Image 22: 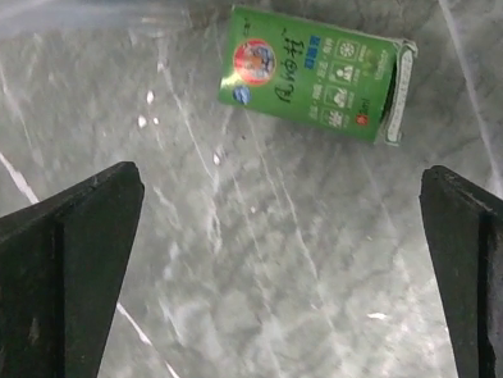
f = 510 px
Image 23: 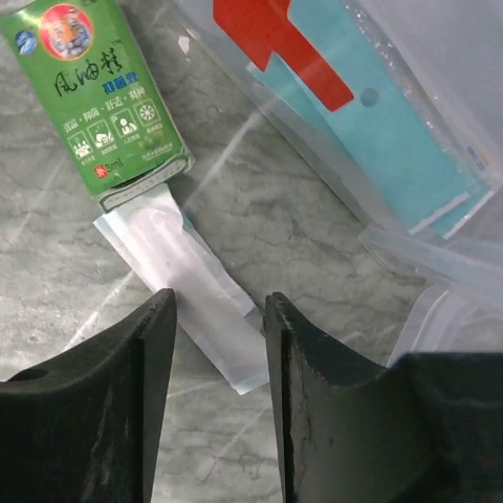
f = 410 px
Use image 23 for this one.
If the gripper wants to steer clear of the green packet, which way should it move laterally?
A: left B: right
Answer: B
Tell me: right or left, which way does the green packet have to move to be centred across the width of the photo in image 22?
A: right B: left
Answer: B
